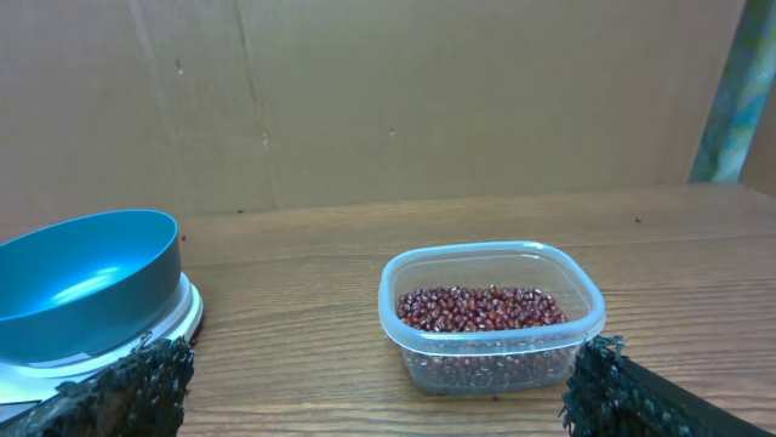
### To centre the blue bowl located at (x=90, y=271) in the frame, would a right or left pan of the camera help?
left

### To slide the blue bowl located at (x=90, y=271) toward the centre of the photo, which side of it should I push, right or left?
left

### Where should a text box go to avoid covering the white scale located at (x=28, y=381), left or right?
right

